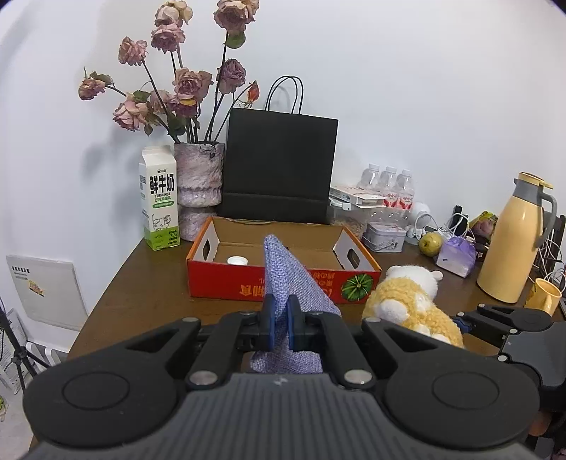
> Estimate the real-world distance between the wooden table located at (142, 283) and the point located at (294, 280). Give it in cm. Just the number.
38.5
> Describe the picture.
A black gripper reaches over a table holding a vase of dried flowers, a paper bag, a carton, an open box, a plush toy, bottles and a yellow jug against a white wall.
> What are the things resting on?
They are on a dark brown wooden table.
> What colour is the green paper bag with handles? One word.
Black.
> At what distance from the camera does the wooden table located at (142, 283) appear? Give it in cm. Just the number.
43.7
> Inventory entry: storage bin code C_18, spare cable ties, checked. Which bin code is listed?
The listed bin code is C_18.
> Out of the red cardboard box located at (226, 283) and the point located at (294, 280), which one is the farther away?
red cardboard box
